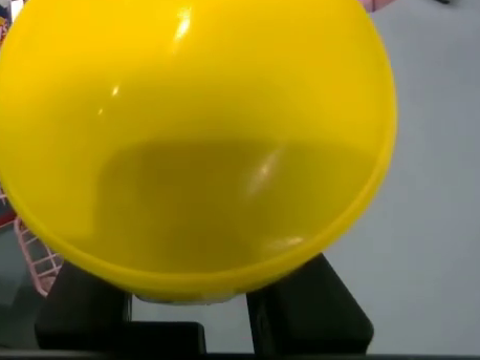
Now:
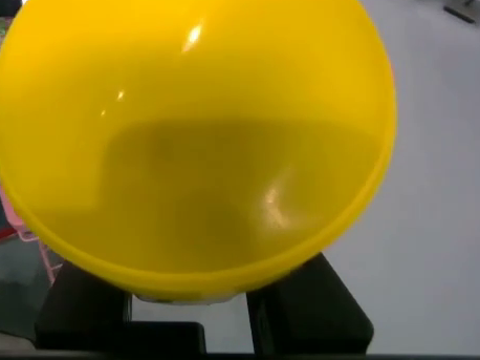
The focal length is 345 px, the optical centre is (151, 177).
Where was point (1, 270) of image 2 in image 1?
out of view
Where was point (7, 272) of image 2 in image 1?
out of view
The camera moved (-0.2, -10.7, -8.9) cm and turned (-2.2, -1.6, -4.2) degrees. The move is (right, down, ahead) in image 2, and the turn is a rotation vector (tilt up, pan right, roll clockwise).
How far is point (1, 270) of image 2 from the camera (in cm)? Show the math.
In image 1: out of view, so can't triangulate
Depth by eye ≈ 114.4 cm
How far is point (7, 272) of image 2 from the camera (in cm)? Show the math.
In image 1: out of view, so can't triangulate
Depth by eye ≈ 114.5 cm
